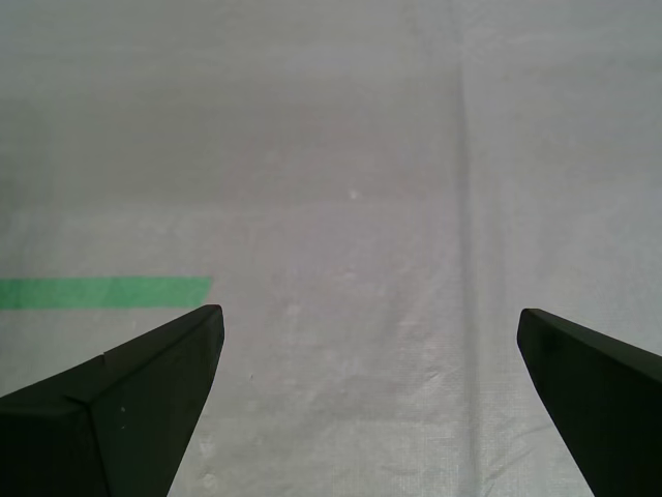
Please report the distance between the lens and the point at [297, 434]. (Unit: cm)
24.1 cm from the camera.

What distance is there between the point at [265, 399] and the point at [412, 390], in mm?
approx 90 mm

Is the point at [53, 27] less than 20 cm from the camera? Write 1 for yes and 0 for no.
0

